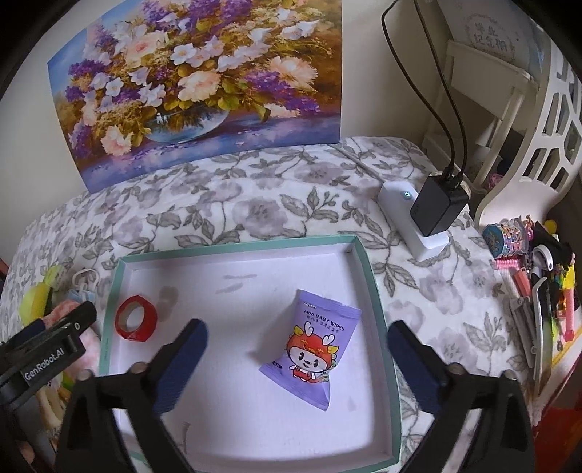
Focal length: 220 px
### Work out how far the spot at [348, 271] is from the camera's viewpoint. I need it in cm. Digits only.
24.1

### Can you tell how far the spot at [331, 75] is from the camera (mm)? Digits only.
282

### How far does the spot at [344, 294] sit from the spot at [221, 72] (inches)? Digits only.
15.0

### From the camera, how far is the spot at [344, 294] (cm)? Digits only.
22.7

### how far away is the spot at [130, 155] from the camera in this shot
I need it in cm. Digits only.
32.8

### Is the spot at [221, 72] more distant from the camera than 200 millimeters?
yes

